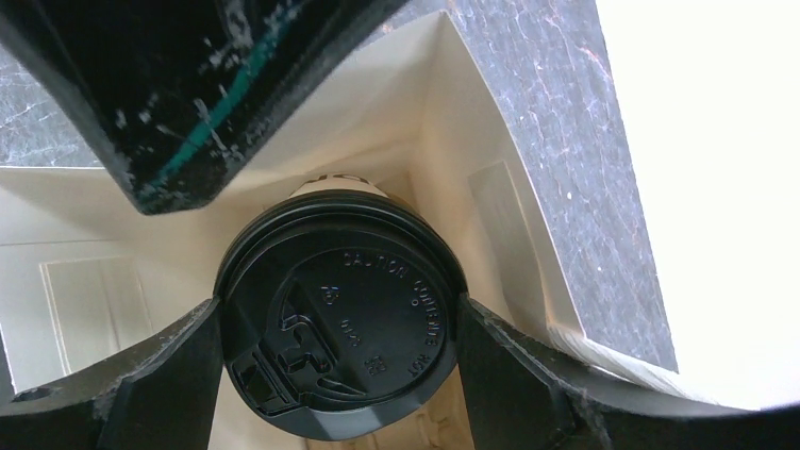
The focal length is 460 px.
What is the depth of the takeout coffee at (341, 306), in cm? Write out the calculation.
True size: about 8.5 cm
Endpoints: (327, 188), (357, 436)
Size in the image = sqrt((357 - 327)^2 + (436 - 188)^2) = 250 px
Distance from the camera = focal length * true size / size in the image = 460 * 8.5 / 250 = 15.6 cm
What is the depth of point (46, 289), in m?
0.291
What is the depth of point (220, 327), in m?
0.140
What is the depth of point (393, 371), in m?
0.150
